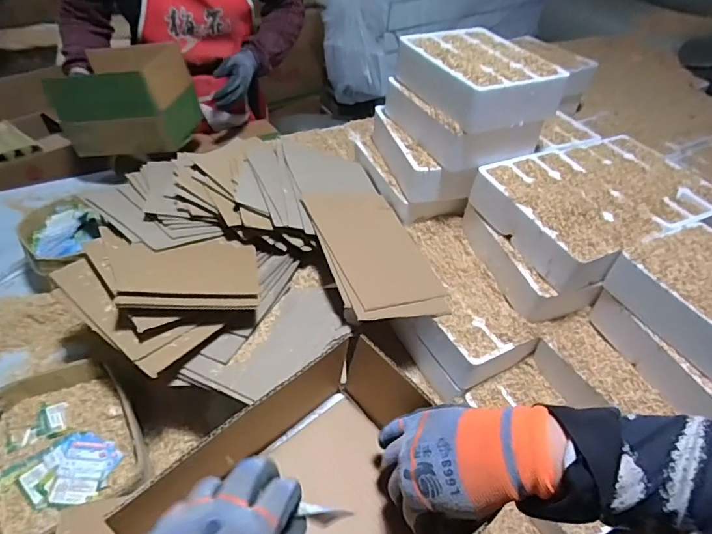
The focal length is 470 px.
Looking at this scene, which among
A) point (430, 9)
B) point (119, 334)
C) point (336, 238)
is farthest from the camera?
point (430, 9)

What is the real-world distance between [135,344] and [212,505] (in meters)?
0.384

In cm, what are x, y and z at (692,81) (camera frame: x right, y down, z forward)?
(107.5, -59.3, 149.5)

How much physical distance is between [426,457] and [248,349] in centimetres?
35.3

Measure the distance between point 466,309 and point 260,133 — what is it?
883mm

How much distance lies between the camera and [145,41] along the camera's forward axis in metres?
1.110

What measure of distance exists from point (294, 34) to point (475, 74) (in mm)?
713

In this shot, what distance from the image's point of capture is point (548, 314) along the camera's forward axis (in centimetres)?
73.8

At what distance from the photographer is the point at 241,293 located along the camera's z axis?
0.659 meters

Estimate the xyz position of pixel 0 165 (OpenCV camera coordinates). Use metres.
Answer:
(-1.116, -0.318, 1.472)

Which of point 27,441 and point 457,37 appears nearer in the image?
point 27,441

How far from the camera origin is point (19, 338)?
82.4 cm

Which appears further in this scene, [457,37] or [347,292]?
[457,37]

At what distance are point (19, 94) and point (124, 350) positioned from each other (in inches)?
59.10

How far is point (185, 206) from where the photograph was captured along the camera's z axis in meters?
0.757

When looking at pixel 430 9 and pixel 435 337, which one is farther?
pixel 430 9

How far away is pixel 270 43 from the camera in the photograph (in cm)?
120.3

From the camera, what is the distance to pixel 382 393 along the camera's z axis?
0.476 m

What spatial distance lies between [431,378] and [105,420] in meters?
0.504

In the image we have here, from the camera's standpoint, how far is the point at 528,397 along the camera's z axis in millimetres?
731

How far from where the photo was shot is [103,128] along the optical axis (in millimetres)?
1034

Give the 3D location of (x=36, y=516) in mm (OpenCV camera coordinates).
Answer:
(-395, 309, 580)

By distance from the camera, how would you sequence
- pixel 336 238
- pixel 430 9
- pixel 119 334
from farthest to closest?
pixel 430 9 → pixel 336 238 → pixel 119 334
